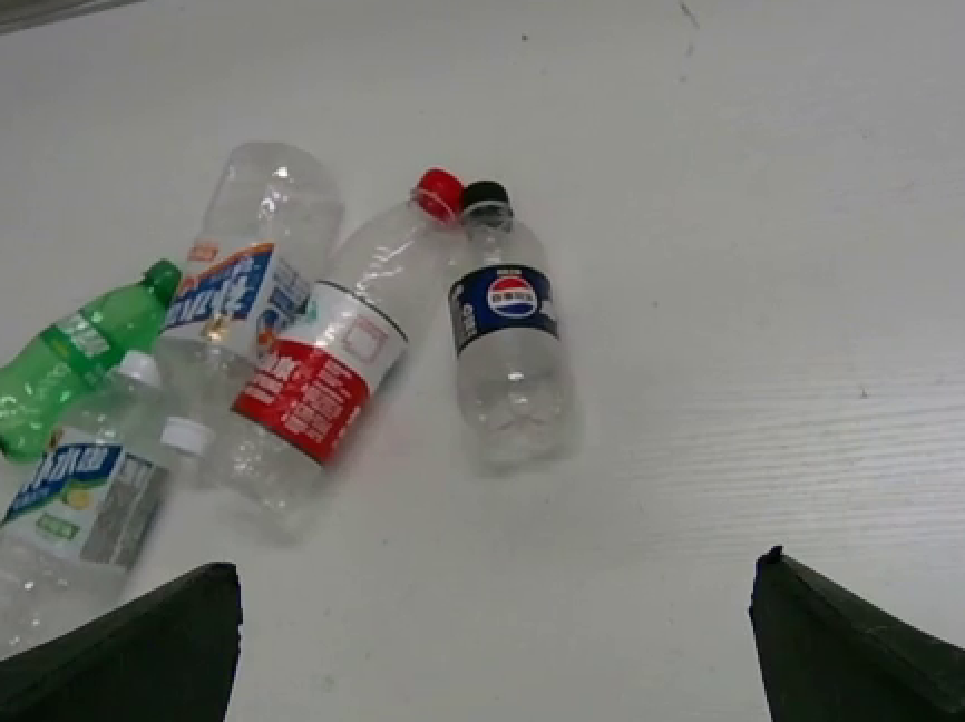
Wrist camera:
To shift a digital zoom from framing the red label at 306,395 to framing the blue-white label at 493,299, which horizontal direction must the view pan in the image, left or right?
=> Right.
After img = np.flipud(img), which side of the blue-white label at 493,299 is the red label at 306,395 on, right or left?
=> Left.
